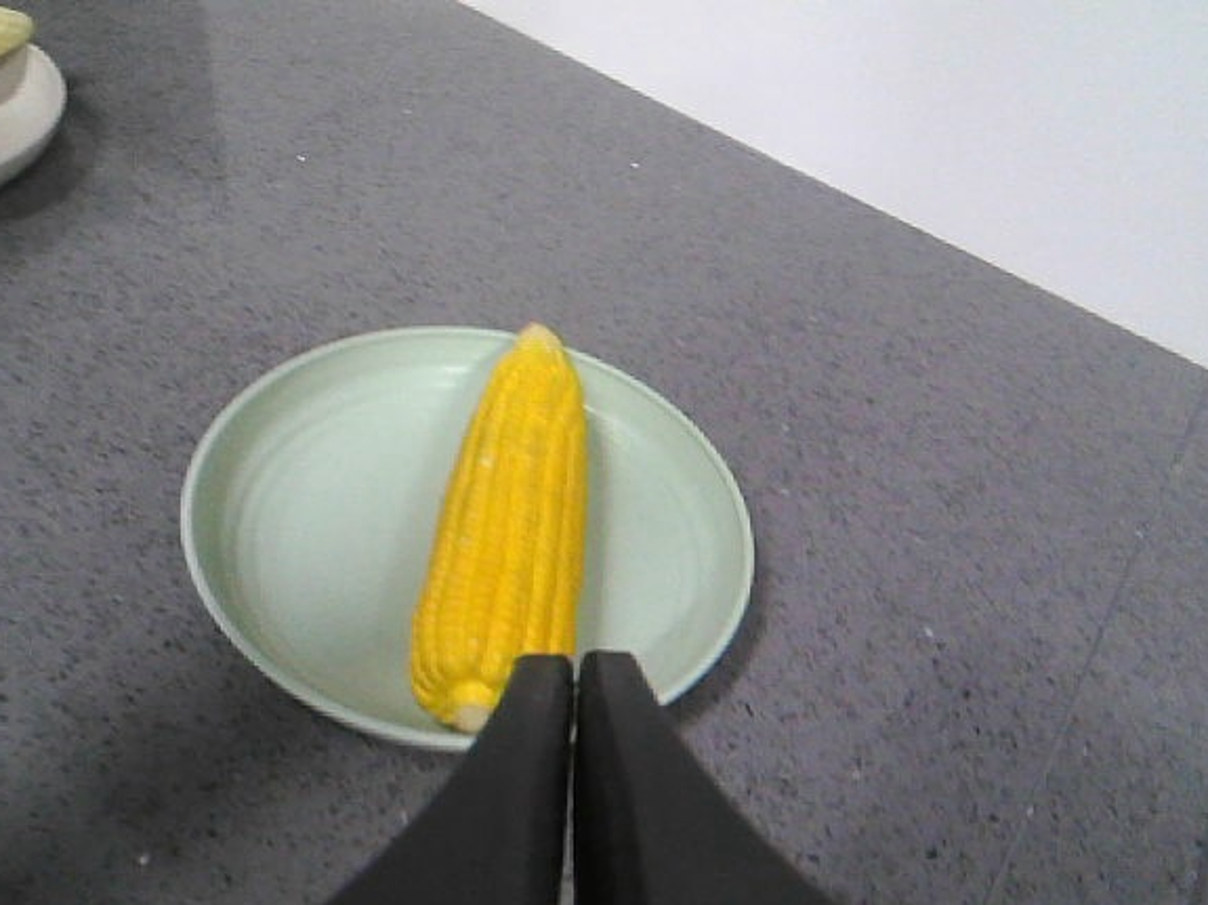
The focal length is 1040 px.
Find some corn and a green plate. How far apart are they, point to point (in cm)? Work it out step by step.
Corn: pixel (498, 603), depth ~ 30.8 cm
Green plate: pixel (316, 481), depth ~ 36.3 cm
Gap in the image plane ~ 7.6 cm
Depth gap = 36.3 - 30.8 = 5.5 cm
Total distance = sqrt(gap in the image plane**2 + depth gap**2) = sqrt(7.6**2 + 5.5**2) = 9.4 cm
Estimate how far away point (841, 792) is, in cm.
32.0
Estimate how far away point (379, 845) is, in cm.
28.4
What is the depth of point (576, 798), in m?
0.105
